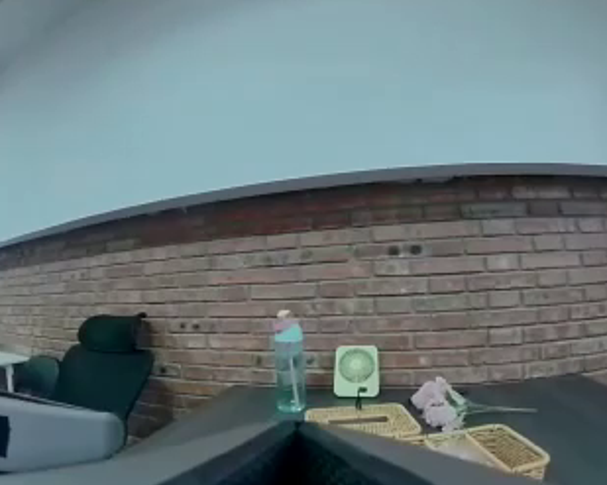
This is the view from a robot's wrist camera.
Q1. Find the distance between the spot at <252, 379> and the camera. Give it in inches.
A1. about 38.3 in

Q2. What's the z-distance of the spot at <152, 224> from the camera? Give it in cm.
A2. about 118.8 cm

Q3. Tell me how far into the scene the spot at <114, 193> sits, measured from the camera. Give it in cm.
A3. about 109.6 cm

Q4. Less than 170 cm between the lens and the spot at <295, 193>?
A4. yes

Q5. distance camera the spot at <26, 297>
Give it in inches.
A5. about 53.4 in

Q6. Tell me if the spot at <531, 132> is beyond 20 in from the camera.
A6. yes

